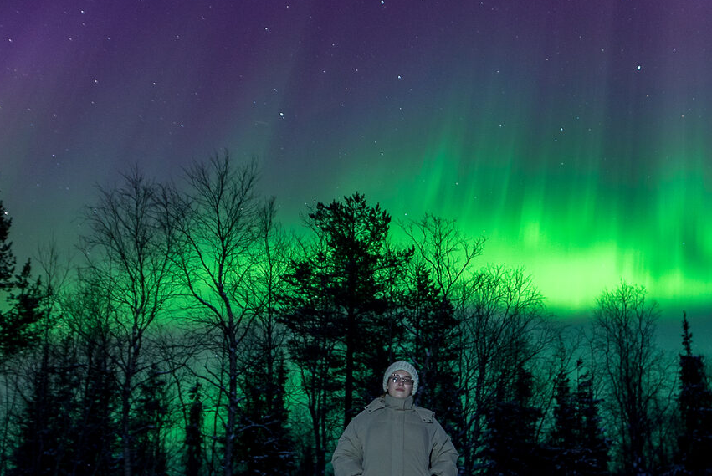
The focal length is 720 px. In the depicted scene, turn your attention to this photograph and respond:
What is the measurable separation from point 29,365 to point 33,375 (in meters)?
0.50

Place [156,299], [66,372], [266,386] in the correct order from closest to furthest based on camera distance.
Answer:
[156,299]
[266,386]
[66,372]

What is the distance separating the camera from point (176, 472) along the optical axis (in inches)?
2013

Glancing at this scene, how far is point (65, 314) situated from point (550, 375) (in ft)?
83.6

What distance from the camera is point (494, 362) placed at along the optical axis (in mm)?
26747

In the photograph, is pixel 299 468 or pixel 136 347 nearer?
pixel 136 347

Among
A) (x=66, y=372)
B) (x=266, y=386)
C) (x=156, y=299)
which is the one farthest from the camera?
(x=66, y=372)

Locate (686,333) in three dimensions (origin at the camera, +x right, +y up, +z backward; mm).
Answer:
(26238, -7628, -53815)

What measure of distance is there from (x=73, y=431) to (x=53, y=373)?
3.86 m

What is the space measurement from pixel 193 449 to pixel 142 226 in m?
27.1

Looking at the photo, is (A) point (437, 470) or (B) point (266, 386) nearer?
(A) point (437, 470)

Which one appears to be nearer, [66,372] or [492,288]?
[492,288]

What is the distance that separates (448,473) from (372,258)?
22569 millimetres

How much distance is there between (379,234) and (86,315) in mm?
13180

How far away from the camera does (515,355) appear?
89.3 ft

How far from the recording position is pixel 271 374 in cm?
2819

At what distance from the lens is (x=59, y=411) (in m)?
37.3

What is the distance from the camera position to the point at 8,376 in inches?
1385

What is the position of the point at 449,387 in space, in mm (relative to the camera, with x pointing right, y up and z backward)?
(3610, -5661, -26713)

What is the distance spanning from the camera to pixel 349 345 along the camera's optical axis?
2682 cm

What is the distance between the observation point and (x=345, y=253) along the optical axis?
27.6 m

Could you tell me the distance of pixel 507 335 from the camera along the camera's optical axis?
27072 millimetres

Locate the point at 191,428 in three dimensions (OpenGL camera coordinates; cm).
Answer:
(-948, -1140, -4442)
